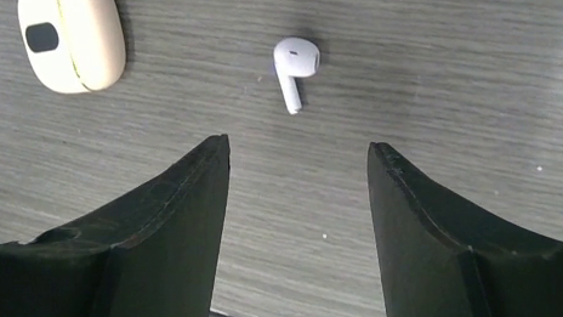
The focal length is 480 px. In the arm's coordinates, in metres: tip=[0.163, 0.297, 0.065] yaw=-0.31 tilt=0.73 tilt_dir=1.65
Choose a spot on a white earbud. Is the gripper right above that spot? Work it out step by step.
White earbud: pixel (296, 56)
Spot straight below the gripper: (338, 119)
Gap right in the image ≈ -0.014 m
Gap up in the image ≈ 0.027 m
Image right, in the arm's axes = (cos(yaw), sin(yaw)) = (cos(-0.31), sin(-0.31)) = (0.952, -0.305)
Image up, in the arm's axes = (-sin(yaw), cos(yaw)) = (0.305, 0.952)
Move = gap right × image right + gap up × image up = -0.014 × (0.952, -0.305) + 0.027 × (0.305, 0.952) = (-0.005, 0.030) m
Goal = tip + move = (0.163, 0.297) + (-0.005, 0.030) = (0.158, 0.327) m
Length of the move = √((-0.005)² + 0.030²) = 0.030 m
Lined up (within 0.02 m)? 0.030 ≥ 0.02, so no
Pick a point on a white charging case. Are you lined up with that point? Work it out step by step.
White charging case: pixel (67, 9)
Spot straight below the gripper: (338, 119)
Gap right in the image ≈ -0.110 m
Gap up in the image ≈ 0.044 m
Image right, in the arm's axes = (cos(yaw), sin(yaw)) = (cos(-0.31), sin(-0.31)) = (0.952, -0.305)
Image up, in the arm's axes = (-sin(yaw), cos(yaw)) = (0.305, 0.952)
Move = gap right × image right + gap up × image up = -0.110 × (0.952, -0.305) + 0.044 × (0.305, 0.952) = (-0.091, 0.075) m
Goal = tip + move = (0.163, 0.297) + (-0.091, 0.075) = (0.072, 0.372) m
Length of the move = √((-0.091)² + 0.075²) = 0.118 m
Lined up (within 0.02 m)? 0.118 ≥ 0.02, so no
